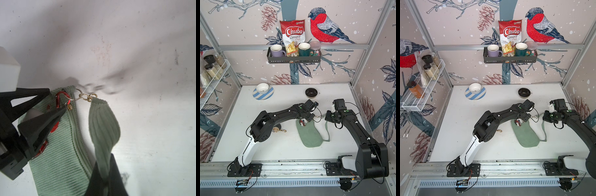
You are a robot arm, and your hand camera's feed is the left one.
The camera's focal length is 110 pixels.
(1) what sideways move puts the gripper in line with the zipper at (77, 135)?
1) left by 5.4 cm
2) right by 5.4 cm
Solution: 1)
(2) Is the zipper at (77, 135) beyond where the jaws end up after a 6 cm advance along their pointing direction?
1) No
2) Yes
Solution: 2)
